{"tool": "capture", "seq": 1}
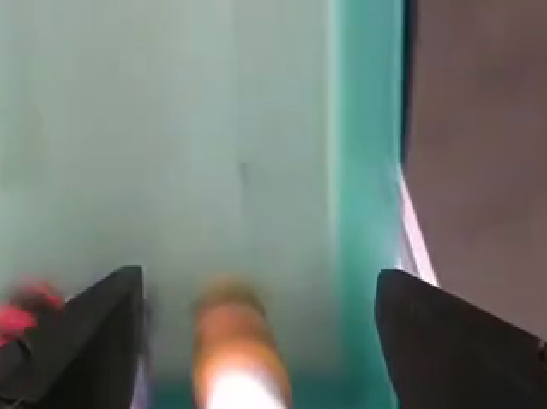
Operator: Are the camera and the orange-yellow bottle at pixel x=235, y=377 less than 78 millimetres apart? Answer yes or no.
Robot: No
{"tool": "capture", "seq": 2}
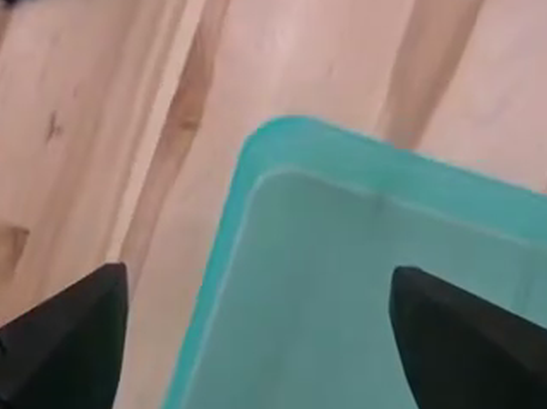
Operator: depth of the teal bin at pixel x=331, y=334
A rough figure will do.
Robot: About 260 millimetres from the camera.
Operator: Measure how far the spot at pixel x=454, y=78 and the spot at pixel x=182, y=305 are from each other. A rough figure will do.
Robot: About 166 millimetres, straight-line.
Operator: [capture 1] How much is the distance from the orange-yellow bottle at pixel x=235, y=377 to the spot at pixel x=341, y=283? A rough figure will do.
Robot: Best guess: 99 millimetres.
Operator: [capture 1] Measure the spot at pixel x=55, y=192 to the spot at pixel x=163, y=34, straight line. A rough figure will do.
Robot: I'd say 87 millimetres.
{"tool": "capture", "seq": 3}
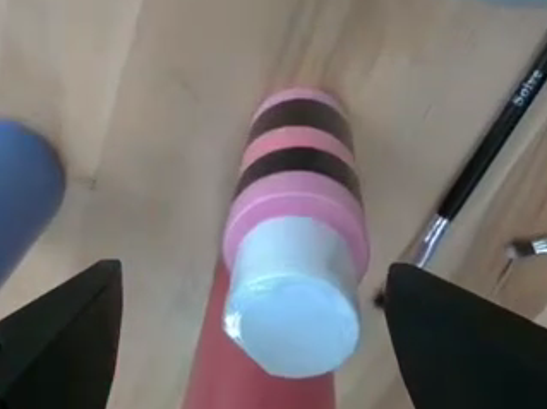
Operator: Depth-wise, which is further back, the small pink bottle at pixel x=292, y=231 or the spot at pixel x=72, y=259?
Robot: The spot at pixel x=72, y=259 is the farther one.
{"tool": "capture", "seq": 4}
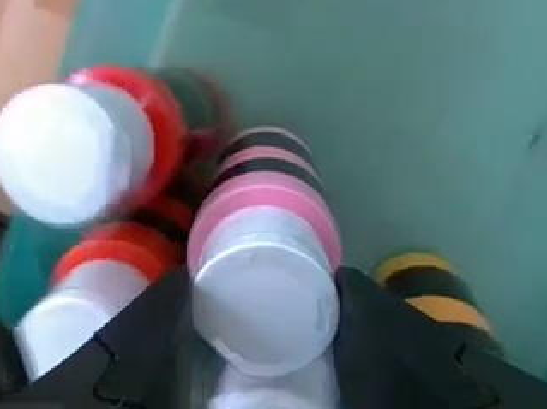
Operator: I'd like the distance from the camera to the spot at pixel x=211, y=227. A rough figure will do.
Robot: Its depth is about 117 millimetres.
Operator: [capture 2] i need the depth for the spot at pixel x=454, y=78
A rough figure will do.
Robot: The spot at pixel x=454, y=78 sits about 271 millimetres away.
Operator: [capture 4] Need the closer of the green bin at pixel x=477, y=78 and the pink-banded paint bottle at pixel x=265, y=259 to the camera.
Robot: Going with the pink-banded paint bottle.
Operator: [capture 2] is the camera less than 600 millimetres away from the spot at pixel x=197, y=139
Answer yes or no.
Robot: Yes
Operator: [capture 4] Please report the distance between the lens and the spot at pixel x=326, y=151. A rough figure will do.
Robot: It's about 202 millimetres away.
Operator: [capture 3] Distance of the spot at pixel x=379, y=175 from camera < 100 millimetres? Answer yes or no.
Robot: No
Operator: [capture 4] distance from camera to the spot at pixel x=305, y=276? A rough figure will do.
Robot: About 99 millimetres from the camera.
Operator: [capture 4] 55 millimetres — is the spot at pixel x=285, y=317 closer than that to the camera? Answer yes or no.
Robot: No
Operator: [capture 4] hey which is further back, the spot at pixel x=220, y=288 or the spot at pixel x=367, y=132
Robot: The spot at pixel x=367, y=132, I'd say.
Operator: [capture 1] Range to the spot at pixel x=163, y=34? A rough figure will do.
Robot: About 240 millimetres from the camera.
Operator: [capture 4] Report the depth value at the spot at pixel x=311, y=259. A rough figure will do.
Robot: Around 99 millimetres.
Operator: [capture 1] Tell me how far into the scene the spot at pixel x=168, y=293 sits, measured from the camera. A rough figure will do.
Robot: The depth is 265 millimetres.
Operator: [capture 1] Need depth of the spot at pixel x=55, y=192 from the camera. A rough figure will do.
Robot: Roughly 246 millimetres.
